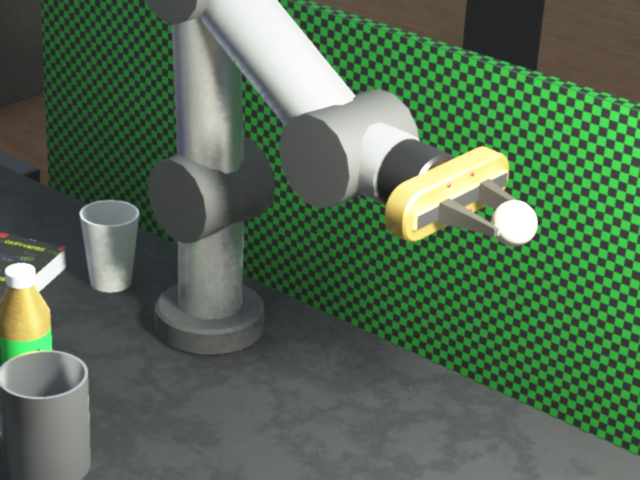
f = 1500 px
distance between the cup at [110, 243] and the ball at [515, 223]: 0.6 m
the cup at [110, 243] distance from viewpoint: 1.8 m
the ball at [515, 223] range from camera: 1.4 m
estimated depth of the point at [256, 373]: 1.7 m
the point at [38, 308] depth: 1.6 m
larger camera distance the point at [39, 440] or the point at [634, 43]: the point at [634, 43]
